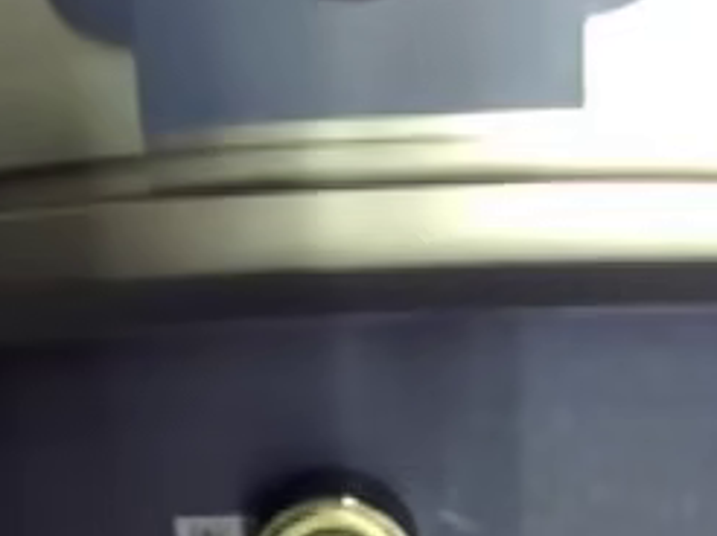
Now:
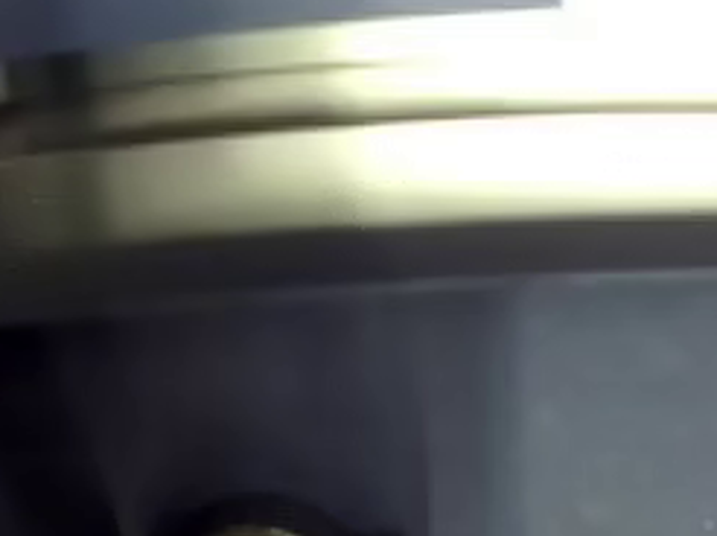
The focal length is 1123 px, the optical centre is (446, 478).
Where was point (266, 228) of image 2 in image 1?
[348, 264]
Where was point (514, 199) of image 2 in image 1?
[541, 247]
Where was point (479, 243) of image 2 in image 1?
[515, 282]
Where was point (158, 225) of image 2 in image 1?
[262, 258]
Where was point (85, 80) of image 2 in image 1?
[207, 141]
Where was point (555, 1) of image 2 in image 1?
[580, 103]
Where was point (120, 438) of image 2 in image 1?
[225, 426]
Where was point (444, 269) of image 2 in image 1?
[491, 302]
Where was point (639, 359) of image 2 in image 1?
[635, 374]
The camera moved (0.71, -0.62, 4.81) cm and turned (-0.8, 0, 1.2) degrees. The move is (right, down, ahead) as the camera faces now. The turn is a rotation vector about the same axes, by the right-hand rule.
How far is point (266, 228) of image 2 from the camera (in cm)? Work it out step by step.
In image 1: (348, 264)
Lens distortion: too large to triangulate
Depth ≈ 16.3 cm
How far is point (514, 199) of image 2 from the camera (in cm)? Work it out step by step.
In image 1: (541, 247)
Lens distortion: too large to triangulate
Depth ≈ 16.3 cm
